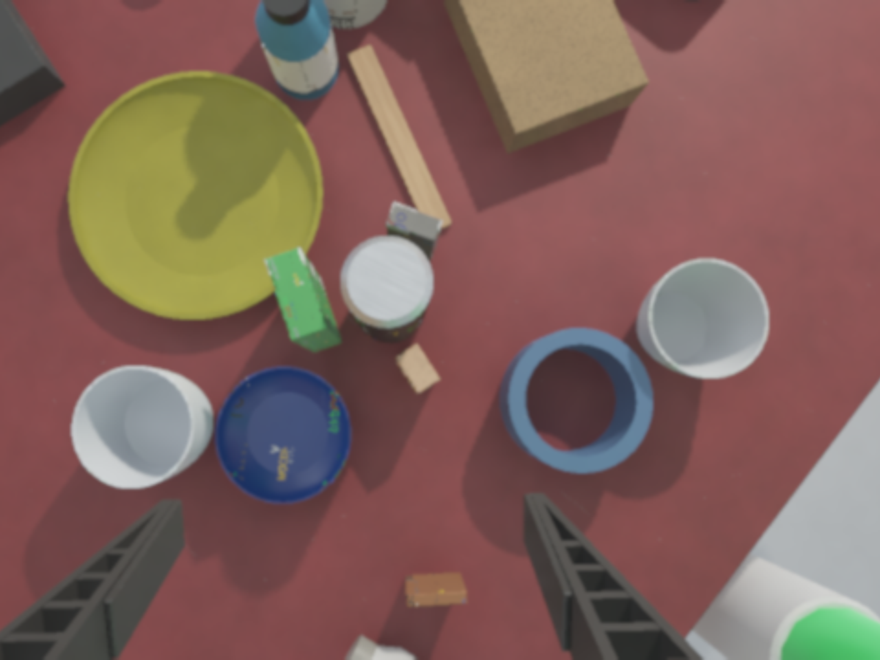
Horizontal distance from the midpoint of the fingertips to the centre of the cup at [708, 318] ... 22.6 cm
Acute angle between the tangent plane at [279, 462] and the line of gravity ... 89 degrees
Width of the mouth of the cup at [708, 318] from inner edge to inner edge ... 7.6 cm
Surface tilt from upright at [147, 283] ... 66 degrees
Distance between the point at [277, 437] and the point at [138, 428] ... 10.3 cm
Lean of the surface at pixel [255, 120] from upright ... 68 degrees
